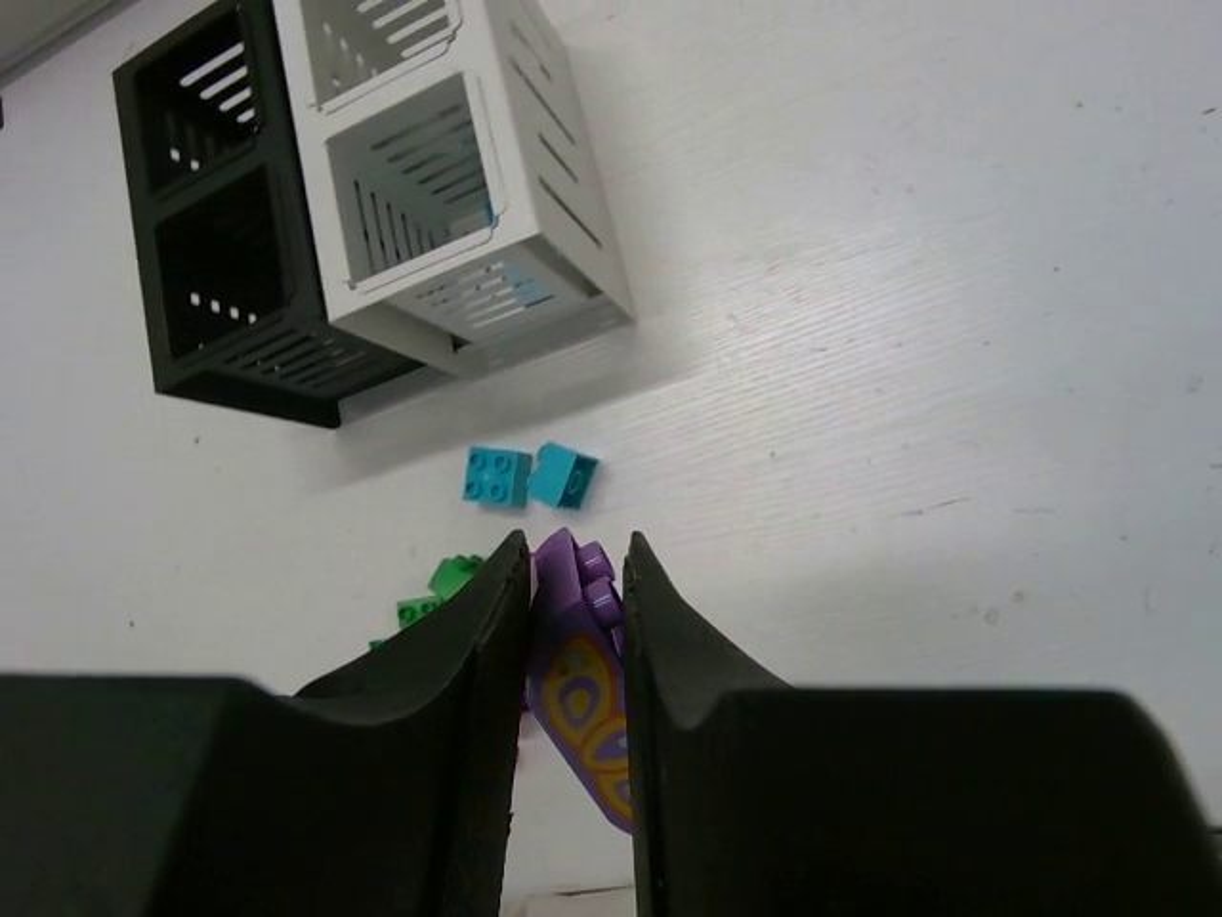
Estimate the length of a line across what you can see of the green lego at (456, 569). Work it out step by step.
Physical span ≈ 2.6 cm
Opposite edges: (437, 593), (467, 556)
Span in the image = √((467 − 437)² + (593 − 556)²) = 48 px
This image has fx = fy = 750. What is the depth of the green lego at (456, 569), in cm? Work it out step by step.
Distance from the camera = focal length × physical span / span in the image = 750 × 2.6 / 48 = 40.6 cm
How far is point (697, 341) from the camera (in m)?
0.408
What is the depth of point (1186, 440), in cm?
32.5
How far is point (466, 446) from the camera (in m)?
0.452
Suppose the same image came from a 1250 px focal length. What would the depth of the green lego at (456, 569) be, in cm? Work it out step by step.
Distance from the camera = focal length × physical span / span in the image = 1250 × 2.6 / 48 = 67.7 cm
